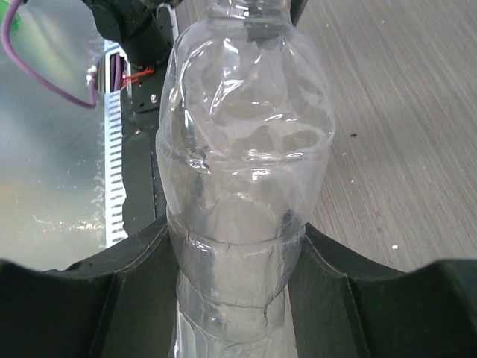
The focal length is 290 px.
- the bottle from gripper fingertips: 3.1in.
